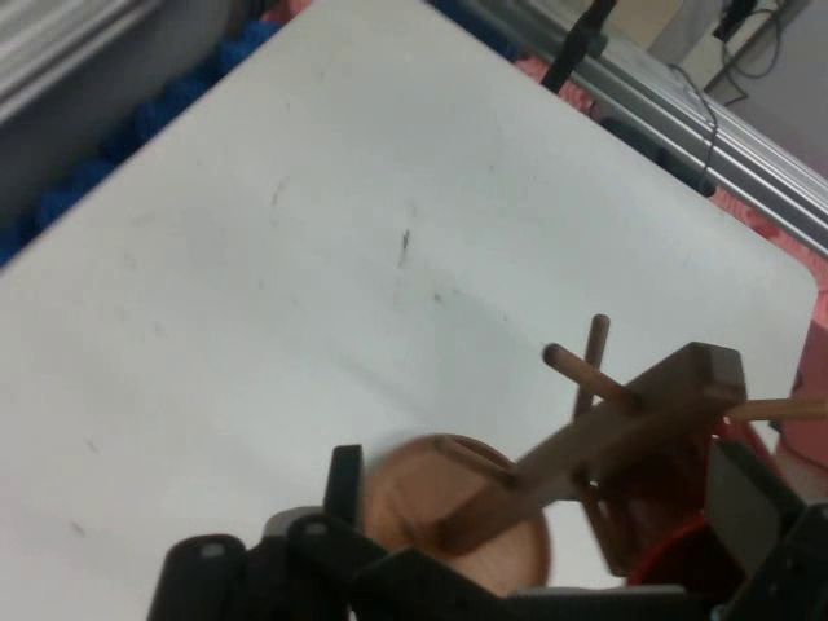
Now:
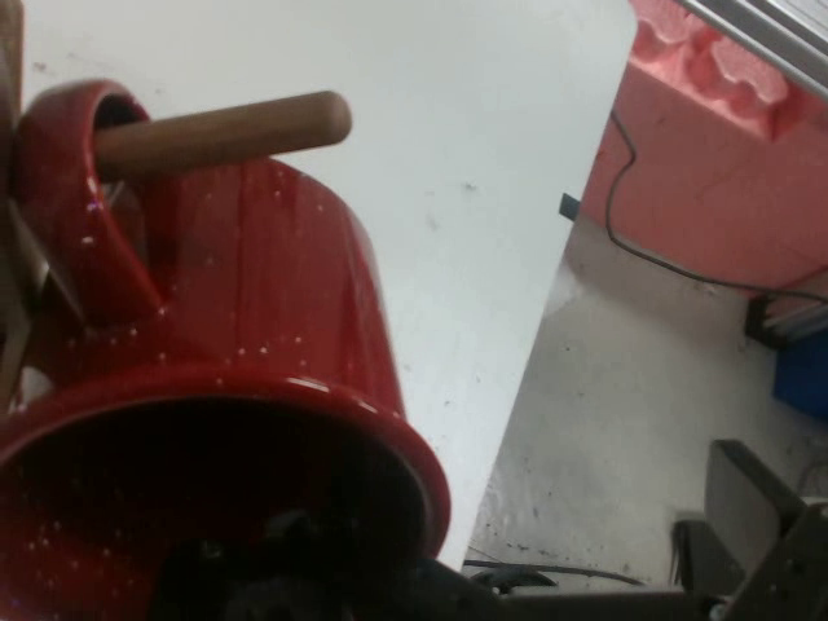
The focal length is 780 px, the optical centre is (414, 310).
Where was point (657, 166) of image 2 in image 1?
[799, 385]
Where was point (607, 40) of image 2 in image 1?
[796, 301]
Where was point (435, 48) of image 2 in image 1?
[676, 299]
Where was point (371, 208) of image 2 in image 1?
hidden
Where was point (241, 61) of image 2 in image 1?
[553, 301]
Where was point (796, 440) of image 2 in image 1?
out of view
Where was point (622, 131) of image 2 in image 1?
hidden
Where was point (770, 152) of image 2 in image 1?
out of view
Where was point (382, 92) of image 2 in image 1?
[642, 328]
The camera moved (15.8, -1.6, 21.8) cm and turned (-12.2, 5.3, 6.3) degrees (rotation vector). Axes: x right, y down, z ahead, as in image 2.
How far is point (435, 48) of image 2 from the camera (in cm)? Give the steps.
In image 1: (676, 299)
Lens distortion: small
Corrected for the turn = (676, 299) rotated by (12.2, -5.3, -6.3) degrees = (592, 107)
Parallax in x = 592 - 435 = 157 px
Pixels from centre = 592 - 414 = 178 px
Depth = (focal length × move right - pixels from centre × move ahead) / parallax = (780 × 15.8 - 178 × 21.8) / 157 = (12324 - 3880.4) / 157 = 8443.6 / 157 = 53.8 cm
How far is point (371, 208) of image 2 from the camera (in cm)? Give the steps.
In image 1: hidden, so can't triangulate
Depth by eye ≈ 48.2 cm
